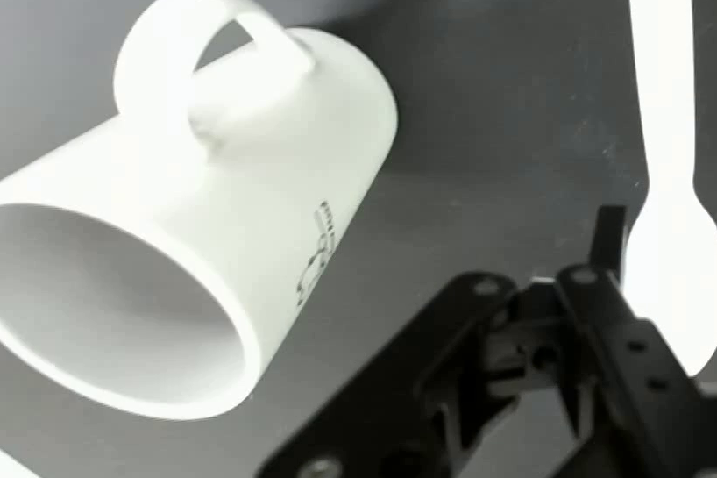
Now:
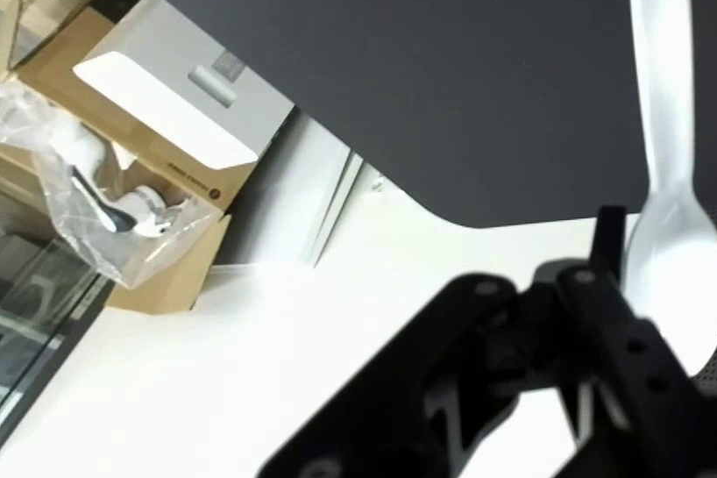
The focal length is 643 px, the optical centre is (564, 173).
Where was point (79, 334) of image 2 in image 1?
out of view
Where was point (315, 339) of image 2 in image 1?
out of view
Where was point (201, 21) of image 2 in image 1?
out of view
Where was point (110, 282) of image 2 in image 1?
out of view
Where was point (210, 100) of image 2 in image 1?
out of view
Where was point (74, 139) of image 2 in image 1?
out of view
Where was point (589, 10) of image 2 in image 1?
[325, 354]
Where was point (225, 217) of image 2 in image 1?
out of view
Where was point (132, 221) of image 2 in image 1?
out of view
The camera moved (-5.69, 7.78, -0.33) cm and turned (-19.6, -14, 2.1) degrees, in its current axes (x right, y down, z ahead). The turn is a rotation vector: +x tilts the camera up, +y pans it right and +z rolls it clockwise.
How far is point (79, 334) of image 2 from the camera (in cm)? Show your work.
Same point in image 1: out of view, so can't triangulate
Depth by eye ~ 218.3 cm
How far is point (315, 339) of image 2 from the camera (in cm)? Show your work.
Same point in image 1: out of view, so can't triangulate
Depth by eye ~ 155.0 cm
